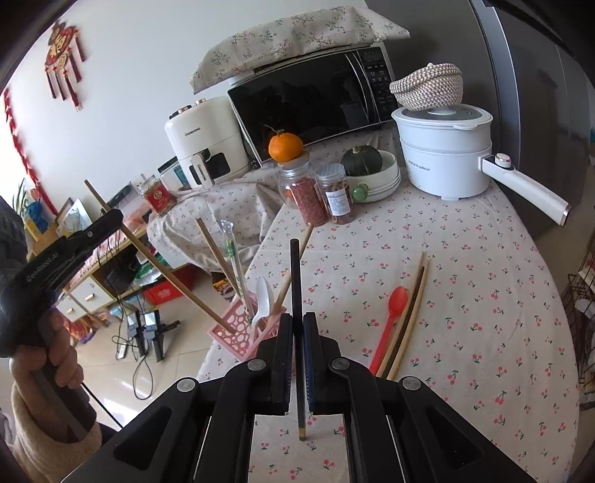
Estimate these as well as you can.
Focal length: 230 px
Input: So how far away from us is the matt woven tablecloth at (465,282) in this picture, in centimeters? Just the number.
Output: 28.1
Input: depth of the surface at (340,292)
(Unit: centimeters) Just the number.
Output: 36.3
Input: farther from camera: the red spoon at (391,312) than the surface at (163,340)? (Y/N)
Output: N
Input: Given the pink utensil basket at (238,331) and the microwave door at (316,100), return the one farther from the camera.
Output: microwave door
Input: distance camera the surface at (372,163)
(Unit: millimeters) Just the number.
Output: 459
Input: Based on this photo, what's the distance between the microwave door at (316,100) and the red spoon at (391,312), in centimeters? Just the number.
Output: 55.5
